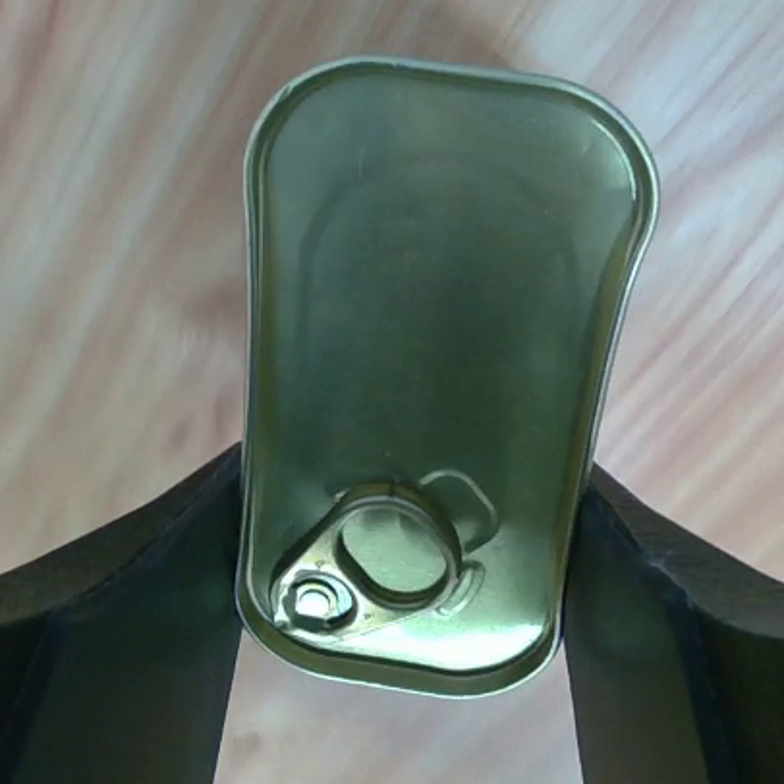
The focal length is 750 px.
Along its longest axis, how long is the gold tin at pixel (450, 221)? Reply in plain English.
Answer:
The overall length of the gold tin at pixel (450, 221) works out to 9 centimeters.
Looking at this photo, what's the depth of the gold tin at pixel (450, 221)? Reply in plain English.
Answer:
The image puts the gold tin at pixel (450, 221) at a depth of 11 centimeters.
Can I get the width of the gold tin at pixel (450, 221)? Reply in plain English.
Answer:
The breadth of the gold tin at pixel (450, 221) is about 5 centimeters.
